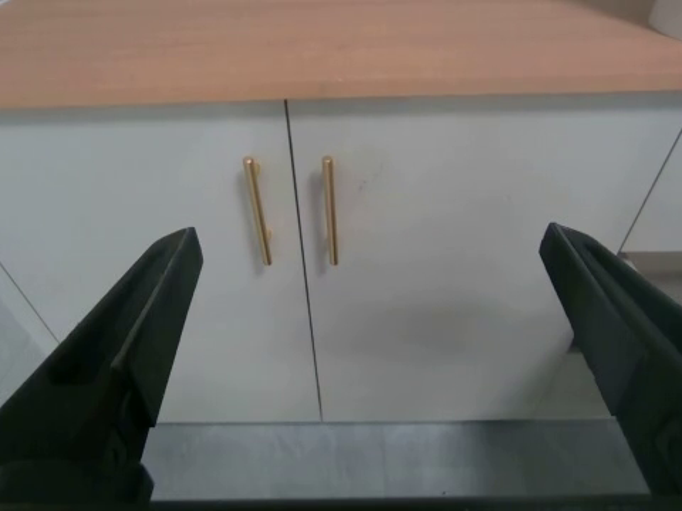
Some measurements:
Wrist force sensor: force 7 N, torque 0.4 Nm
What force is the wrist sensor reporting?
The wrist sensor is reporting a force of 7 N.
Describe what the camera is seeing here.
The view shows white cabinets with slim gold-coloured bar handles under a light wood-toned countertop. A grey surface runs along the bottom, and part of a pale object sits on the countertop at the top right. The dark jaws of a gripper reach in from the left and right sides.
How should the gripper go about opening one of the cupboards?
Grip the bar handle and pull gently outward.
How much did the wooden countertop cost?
Can't tell from the photo.
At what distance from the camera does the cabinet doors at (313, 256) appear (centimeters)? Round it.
56 cm
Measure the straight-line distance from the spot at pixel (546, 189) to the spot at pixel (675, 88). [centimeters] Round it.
14 cm
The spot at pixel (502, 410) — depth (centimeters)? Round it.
84 cm
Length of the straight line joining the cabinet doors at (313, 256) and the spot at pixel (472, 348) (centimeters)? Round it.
31 cm
